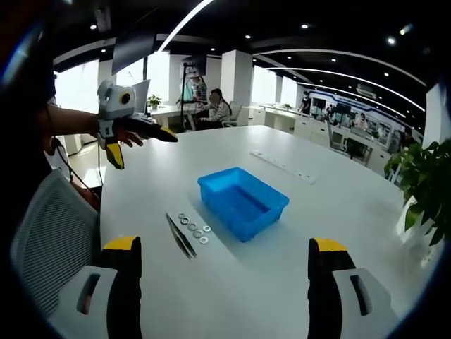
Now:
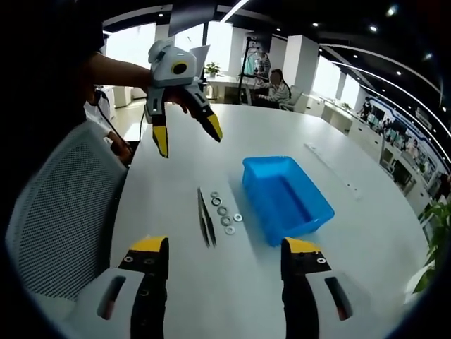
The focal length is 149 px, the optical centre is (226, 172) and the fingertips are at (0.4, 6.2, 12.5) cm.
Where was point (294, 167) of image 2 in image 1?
[244, 174]
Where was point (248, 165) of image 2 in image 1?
[203, 183]
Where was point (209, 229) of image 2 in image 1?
[186, 244]
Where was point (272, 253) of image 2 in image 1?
[246, 248]
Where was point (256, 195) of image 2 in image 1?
[216, 206]
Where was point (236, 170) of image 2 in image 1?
[193, 191]
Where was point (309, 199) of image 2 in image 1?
[263, 196]
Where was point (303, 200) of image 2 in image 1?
[258, 198]
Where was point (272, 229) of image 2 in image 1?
[239, 229]
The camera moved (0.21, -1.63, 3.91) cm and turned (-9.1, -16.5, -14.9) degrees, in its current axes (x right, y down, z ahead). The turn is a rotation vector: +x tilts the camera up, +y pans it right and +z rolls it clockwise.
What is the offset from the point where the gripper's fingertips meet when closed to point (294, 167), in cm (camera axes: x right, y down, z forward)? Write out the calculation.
Same point in image 1: (244, 174)
Lens distortion: small
Without the rotation = (244, 174) rotated by (9.1, 16.5, 14.9) degrees = (292, 160)
Disparity in y = 160 - 167 = -7 px, too small to triangulate
Depth by eye ~ 30.0 cm
Right of the camera ~ 14.9 cm
Down from the camera ~ -1.1 cm
Offset = (right, down, depth) - fingertips = (14.9, -1.1, 30.0) - (0.4, 6.2, 12.5) = (14.5, -7.3, 17.5) cm
Between the fingers? no
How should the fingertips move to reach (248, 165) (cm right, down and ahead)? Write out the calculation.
Same point in image 1: (203, 183)
Lens distortion: small
Without the rotation = (203, 183) rotated by (9.1, 16.5, 14.9) degrees = (247, 159)
Disparity in y = 159 - 165 = -6 px, too small to triangulate
Depth by eye ~ 27.1 cm
Right of the camera = (x - centre x) * depth / focal length = (248 - 226) * 27.1 / 149 = 4.0 cm
Down from the camera = (y - centre y) * depth / focal length = (165 - 172) * 27.1 / 149 = -1.3 cm
Offset = (right, down, depth) - fingertips = (4.0, -1.3, 27.1) - (0.4, 6.2, 12.5) = (3.6, -7.5, 14.6) cm
Between the fingers? no
